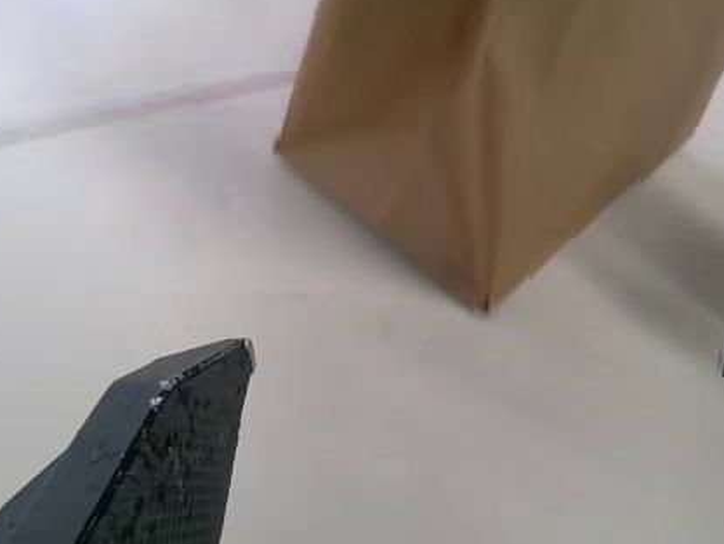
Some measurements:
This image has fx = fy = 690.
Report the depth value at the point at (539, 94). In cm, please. 22.3 centimeters
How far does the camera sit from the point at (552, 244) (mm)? 283 millimeters
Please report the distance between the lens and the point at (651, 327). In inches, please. 10.5 inches
